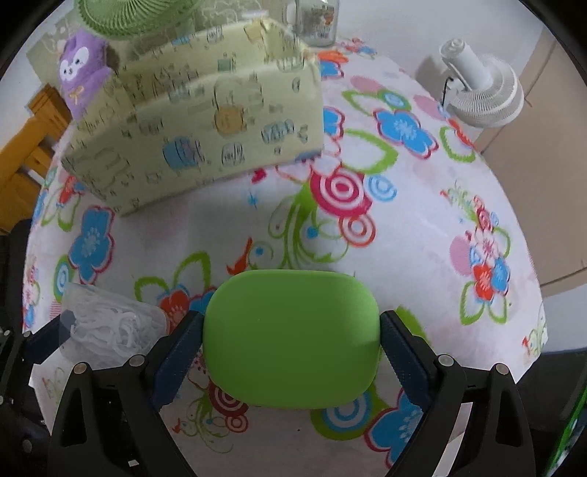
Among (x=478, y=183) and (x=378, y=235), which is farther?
(x=478, y=183)

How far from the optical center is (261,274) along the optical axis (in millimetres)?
113

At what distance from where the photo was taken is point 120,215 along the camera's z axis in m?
0.174

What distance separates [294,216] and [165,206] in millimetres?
117

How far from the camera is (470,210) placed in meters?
0.179

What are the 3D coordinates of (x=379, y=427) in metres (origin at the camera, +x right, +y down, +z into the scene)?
(0.066, 0.133, 0.122)

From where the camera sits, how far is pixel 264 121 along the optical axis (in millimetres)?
133

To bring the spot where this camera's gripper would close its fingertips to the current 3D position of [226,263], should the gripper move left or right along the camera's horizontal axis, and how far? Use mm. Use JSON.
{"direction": "left", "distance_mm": 50}

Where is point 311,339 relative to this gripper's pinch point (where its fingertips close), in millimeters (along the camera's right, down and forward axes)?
(8, 6, -28)

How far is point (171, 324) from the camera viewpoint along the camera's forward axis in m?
0.148

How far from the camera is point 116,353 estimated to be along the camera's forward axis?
9.0 centimetres

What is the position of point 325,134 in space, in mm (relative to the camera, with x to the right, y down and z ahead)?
(34, -117, 204)

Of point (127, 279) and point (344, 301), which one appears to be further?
point (127, 279)

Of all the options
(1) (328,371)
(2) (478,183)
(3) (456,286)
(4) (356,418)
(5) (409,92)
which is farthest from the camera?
(5) (409,92)

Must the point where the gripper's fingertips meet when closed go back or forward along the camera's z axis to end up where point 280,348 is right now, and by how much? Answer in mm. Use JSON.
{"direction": "back", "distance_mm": 29}

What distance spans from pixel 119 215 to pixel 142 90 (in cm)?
15.3

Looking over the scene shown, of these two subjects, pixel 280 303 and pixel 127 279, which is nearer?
pixel 280 303

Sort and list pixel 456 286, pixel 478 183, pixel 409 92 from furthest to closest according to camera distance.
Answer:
pixel 409 92 > pixel 478 183 > pixel 456 286

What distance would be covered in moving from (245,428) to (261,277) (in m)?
0.117

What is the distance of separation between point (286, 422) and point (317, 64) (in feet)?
0.776

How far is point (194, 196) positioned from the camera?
0.593 feet

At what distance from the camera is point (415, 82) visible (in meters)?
0.260

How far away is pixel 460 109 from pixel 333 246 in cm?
65.3

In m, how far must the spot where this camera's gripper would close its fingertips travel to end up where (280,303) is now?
0.026

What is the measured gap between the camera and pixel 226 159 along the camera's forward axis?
158 mm

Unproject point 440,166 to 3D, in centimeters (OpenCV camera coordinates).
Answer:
(16.3, -9.3, 19.6)

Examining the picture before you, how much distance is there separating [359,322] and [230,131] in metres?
0.141
